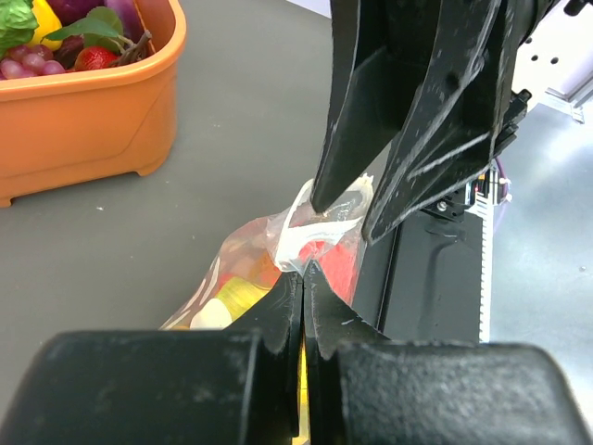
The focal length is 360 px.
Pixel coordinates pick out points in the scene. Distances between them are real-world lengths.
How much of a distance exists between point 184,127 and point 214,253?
18.5cm

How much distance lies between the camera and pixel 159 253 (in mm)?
387

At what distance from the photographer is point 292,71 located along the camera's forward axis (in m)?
0.574

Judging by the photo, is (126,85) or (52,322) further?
(52,322)

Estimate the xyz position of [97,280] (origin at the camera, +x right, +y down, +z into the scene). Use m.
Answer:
(-0.204, 0.057, 0.360)

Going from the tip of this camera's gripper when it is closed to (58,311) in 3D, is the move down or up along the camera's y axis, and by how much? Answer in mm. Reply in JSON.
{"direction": "down", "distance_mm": 65}

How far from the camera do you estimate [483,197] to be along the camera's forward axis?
52.0 cm

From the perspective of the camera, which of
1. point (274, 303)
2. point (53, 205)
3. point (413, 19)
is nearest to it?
point (274, 303)

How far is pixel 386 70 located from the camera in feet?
0.633

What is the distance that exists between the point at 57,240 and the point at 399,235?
391 millimetres

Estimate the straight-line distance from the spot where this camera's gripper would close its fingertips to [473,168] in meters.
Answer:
0.112

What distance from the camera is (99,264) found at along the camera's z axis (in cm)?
36.8

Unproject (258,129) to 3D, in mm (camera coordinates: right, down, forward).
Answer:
(-58, -130, 502)

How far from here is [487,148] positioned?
0.603ft

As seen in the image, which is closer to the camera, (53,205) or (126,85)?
(126,85)

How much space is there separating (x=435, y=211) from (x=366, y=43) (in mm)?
351

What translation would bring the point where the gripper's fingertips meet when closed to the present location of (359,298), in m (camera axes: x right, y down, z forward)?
(0.067, 0.068, 0.271)

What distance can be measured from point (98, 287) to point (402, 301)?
0.327 m

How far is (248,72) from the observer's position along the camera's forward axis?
55.1 centimetres

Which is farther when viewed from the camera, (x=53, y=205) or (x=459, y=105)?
(x=53, y=205)

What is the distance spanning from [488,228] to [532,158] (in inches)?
7.64

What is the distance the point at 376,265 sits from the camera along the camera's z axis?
44.5 centimetres

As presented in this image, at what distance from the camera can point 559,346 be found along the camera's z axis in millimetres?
436

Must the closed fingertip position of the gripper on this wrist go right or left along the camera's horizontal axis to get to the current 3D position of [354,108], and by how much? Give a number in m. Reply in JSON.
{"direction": "right", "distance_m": 0.027}

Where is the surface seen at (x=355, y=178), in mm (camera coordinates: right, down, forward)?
(32, -26, 213)

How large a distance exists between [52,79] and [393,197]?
0.257 m

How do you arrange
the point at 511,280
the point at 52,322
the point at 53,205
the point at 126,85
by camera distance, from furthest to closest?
1. the point at 511,280
2. the point at 53,205
3. the point at 52,322
4. the point at 126,85
